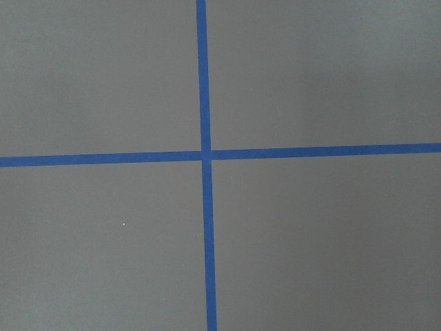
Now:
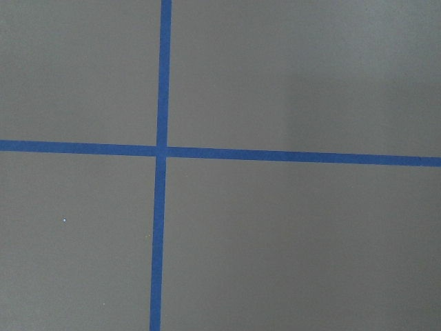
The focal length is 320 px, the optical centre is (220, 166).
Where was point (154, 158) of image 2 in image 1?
[200, 162]
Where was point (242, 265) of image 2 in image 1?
[289, 257]
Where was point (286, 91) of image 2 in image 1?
[320, 89]
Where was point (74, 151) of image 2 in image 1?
[127, 161]
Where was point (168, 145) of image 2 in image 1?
[212, 148]
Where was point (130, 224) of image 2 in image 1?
[182, 224]
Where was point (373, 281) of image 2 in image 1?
[417, 266]
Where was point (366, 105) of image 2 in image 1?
[400, 96]
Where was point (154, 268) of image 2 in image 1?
[207, 264]
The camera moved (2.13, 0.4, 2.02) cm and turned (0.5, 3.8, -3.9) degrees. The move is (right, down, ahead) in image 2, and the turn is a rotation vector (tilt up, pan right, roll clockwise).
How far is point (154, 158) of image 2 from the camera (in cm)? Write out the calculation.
Match in image 1: (200, 162)
Lens distortion: small
Corrected for the turn = (200, 162) rotated by (-0.5, -3.8, 3.9) degrees = (179, 163)
Disparity in x = 179 - 154 = 25 px
Pixels from centre = 179 - 220 = -41 px
Depth = (focal length * move right - pixels from centre * move ahead) / disparity = (320 * 2.13 - (-41) * 2.02) / 25 = (681.6 - (-82.82)) / 25 = 764.42 / 25 = 30.6 cm
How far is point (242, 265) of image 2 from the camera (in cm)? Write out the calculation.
Match in image 1: (289, 257)
Lens distortion: small
Corrected for the turn = (289, 257) rotated by (-0.5, -3.8, 3.9) degrees = (261, 263)
Disparity in x = 261 - 242 = 19 px
Pixels from centre = 261 - 220 = 41 px
Depth = (focal length * move right - pixels from centre * move ahead) / disparity = (320 * 2.13 - 41 * 2.02) / 19 = (681.6 - 82.82) / 19 = 598.78 / 19 = 31.5 cm
